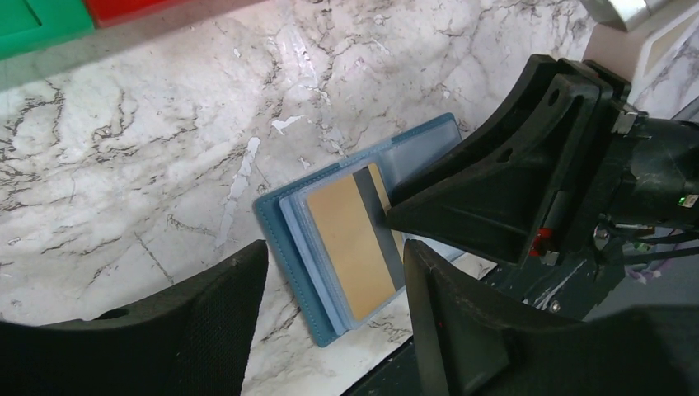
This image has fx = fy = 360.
I need to line up with the tan-gold credit card at column 348, row 205. How far sideways? Report lengths in mm.

Right by 5 mm.

How far ahead of the fingertips, along the gripper's axis, is the tan-gold credit card at column 348, row 205? Report lengths in mm.

56 mm.

